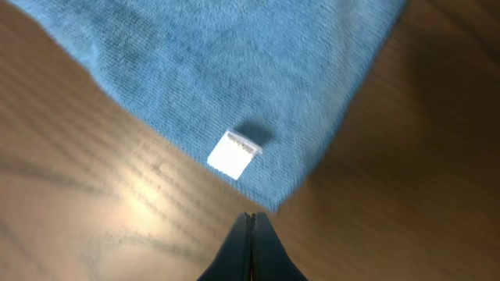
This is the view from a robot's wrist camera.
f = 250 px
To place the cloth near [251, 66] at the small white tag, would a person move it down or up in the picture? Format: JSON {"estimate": "down"}
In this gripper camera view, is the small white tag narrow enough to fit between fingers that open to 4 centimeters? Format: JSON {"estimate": true}
